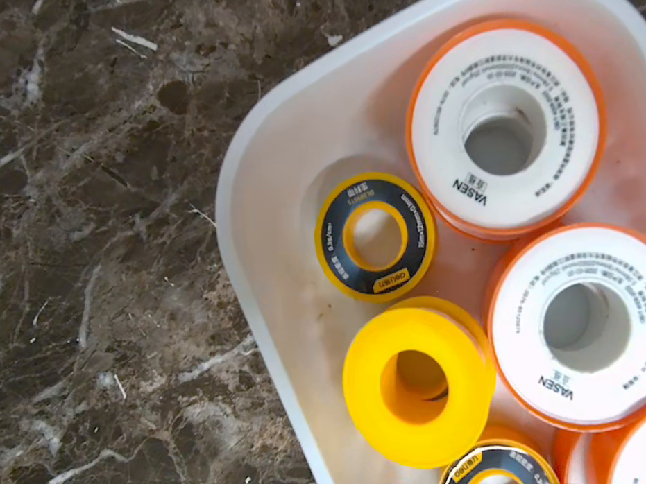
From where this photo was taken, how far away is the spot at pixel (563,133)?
15.7 cm
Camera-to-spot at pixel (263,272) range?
18.1 cm
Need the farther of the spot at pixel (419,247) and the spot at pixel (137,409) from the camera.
The spot at pixel (137,409)
